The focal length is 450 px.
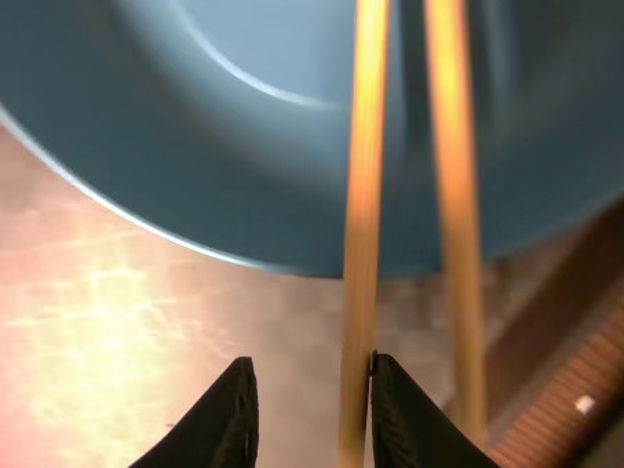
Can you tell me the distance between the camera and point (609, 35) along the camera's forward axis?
12.4 cm

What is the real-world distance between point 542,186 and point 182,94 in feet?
0.351

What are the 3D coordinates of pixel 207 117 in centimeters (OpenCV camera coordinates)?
(-3.3, -3.7, 14.1)

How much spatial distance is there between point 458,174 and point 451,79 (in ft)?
0.068

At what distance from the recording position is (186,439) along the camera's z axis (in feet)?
0.211

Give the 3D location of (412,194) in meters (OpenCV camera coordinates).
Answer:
(0.028, -0.011, 0.127)

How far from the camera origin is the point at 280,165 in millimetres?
141

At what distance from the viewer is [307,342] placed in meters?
0.160

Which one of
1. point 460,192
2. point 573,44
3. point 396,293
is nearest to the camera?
point 460,192

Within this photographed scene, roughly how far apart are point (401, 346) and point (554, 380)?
0.190 feet

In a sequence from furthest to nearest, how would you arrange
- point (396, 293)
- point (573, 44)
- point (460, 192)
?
point (396, 293) > point (573, 44) > point (460, 192)

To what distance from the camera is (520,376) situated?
0.163m

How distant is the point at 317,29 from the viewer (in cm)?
13.9

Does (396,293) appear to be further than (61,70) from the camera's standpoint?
Yes

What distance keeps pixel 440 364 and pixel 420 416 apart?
0.098m

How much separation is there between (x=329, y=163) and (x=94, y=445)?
0.441 feet

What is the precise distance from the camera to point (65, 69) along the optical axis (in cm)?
11.3

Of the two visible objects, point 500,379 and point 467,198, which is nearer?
point 467,198

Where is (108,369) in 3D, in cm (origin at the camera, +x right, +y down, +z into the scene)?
(-7.3, 4.9, 15.8)

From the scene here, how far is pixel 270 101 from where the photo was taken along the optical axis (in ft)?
0.466

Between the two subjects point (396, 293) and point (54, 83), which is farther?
point (396, 293)

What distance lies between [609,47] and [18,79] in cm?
15.2

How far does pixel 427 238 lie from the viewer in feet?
0.353
